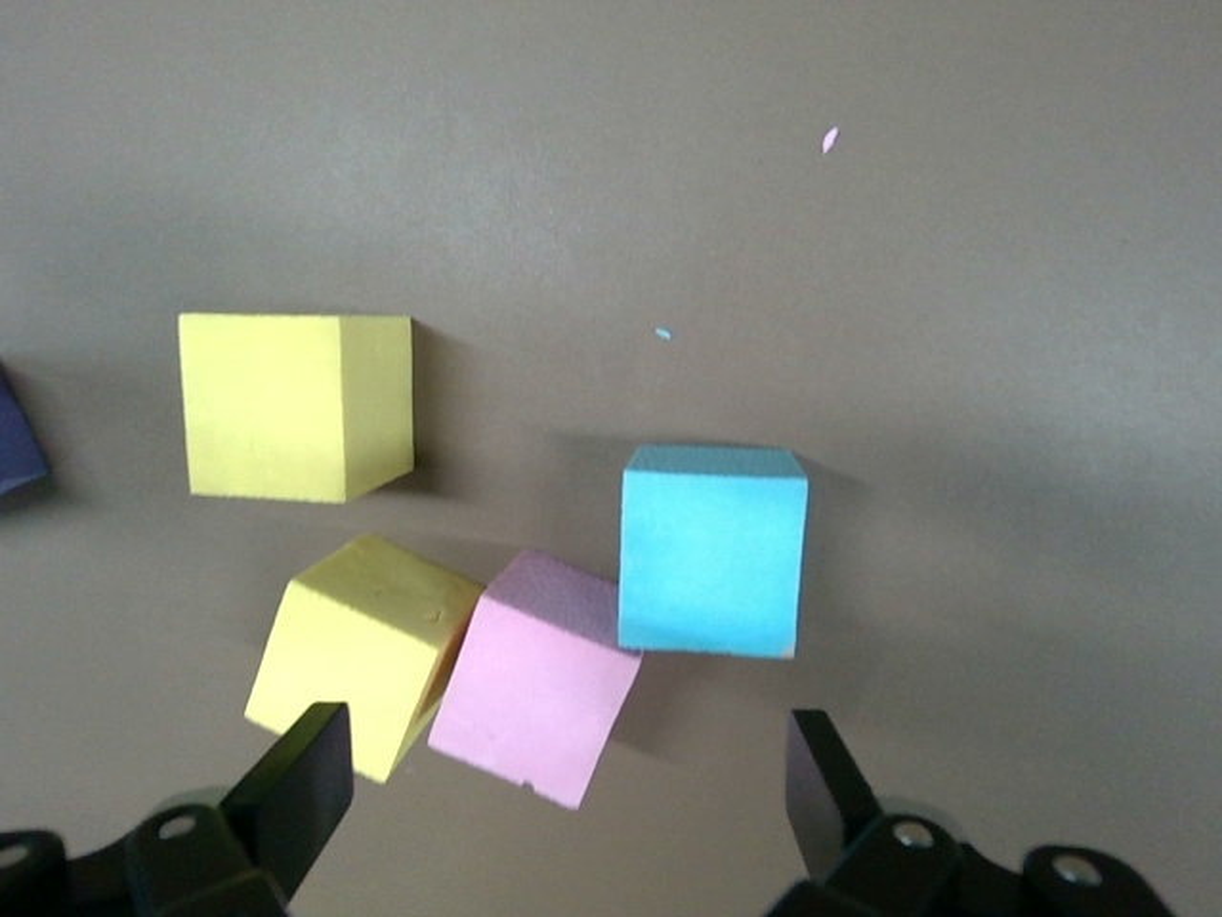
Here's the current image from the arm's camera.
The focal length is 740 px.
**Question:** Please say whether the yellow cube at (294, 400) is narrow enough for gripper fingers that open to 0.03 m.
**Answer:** No.

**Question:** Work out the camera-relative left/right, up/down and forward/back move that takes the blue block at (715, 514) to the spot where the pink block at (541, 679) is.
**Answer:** Left: 0.058 m, then down: 0.058 m, then forward: 0.018 m.

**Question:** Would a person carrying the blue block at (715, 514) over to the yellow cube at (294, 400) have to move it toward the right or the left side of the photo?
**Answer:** Left.

